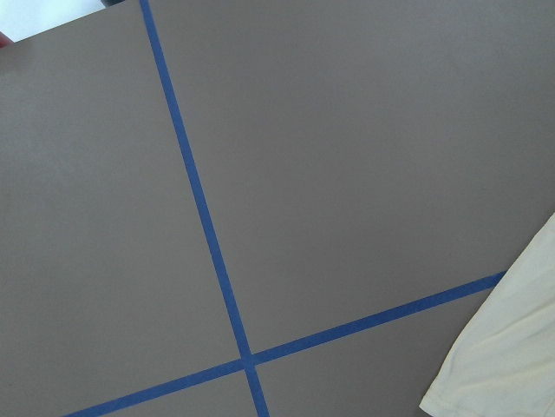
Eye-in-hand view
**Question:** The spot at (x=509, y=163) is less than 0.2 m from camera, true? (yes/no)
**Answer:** No.

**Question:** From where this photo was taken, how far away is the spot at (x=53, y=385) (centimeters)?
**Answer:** 37.8 cm.

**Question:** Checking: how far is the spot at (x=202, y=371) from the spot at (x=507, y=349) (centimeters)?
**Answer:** 26.8 cm.

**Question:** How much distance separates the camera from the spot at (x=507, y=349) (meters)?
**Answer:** 0.345 m.

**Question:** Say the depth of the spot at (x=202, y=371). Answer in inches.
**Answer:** 14.5 in.

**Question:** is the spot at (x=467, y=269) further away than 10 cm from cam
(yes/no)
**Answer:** Yes.

